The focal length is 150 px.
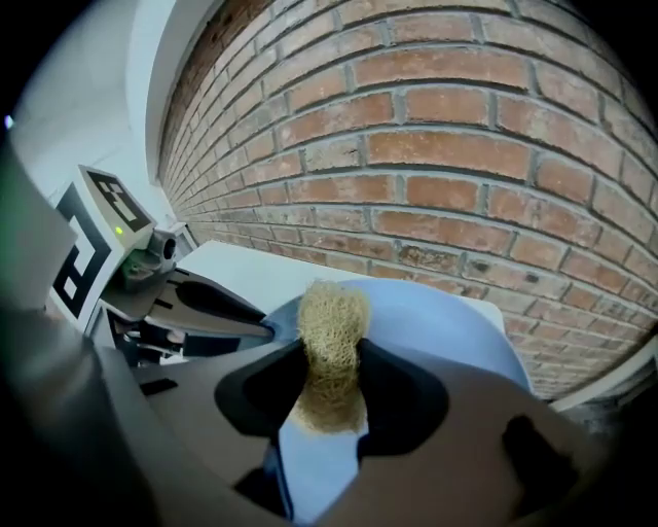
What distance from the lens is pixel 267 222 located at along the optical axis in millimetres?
455

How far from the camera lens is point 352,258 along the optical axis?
0.361 meters

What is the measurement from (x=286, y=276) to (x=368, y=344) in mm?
199

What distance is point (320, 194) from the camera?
0.977 feet

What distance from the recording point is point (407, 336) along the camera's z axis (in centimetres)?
13.7

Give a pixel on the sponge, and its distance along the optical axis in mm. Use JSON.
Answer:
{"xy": [331, 329], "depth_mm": 88}

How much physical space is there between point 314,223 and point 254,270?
0.553 feet

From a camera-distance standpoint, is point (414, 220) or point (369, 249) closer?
point (414, 220)

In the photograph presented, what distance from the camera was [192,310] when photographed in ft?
0.284

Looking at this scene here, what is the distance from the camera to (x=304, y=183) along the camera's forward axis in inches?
11.83

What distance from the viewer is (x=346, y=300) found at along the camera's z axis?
0.322 ft

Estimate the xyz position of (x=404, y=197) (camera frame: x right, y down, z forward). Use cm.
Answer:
(11.6, -10.4, 21.8)

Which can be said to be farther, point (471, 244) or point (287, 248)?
point (287, 248)

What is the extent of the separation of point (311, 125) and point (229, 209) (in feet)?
1.631

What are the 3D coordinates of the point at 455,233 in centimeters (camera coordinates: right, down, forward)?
(19.8, -4.8, 20.3)

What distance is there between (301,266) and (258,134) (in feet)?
1.053

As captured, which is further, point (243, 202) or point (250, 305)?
point (243, 202)

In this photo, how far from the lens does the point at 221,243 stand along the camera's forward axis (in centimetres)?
44.6
